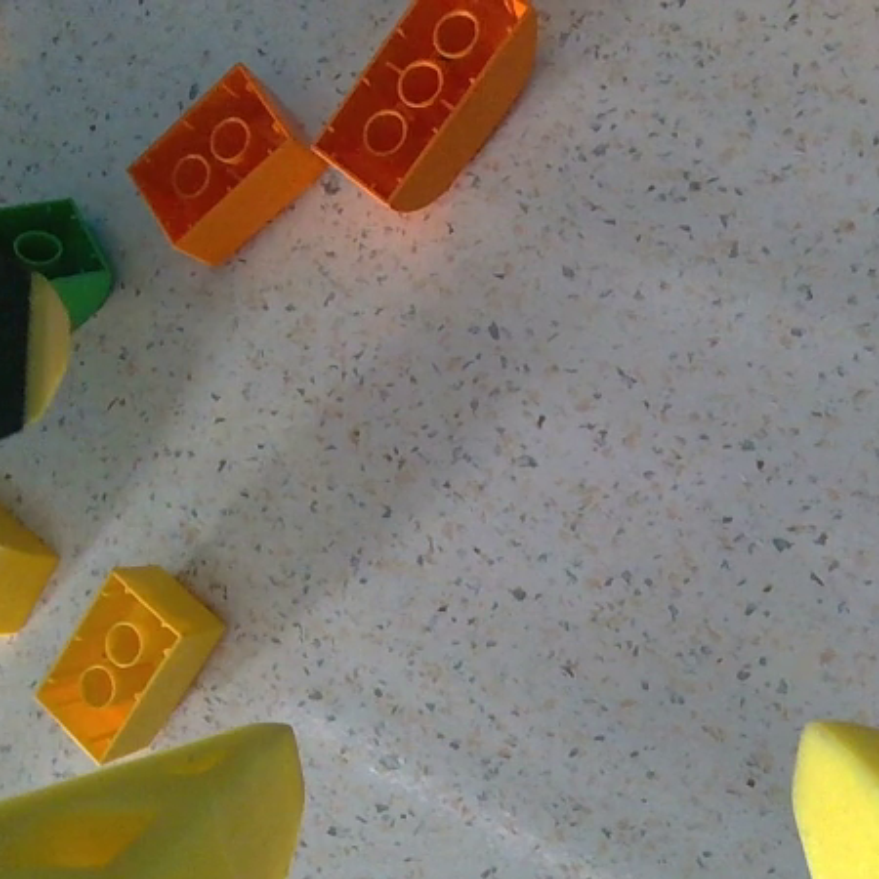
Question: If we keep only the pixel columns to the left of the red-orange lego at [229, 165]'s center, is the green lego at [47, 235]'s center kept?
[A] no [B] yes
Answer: [B]

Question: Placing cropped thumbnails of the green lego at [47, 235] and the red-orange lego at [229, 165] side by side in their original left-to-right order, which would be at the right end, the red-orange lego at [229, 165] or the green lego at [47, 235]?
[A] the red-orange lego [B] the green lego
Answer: [A]

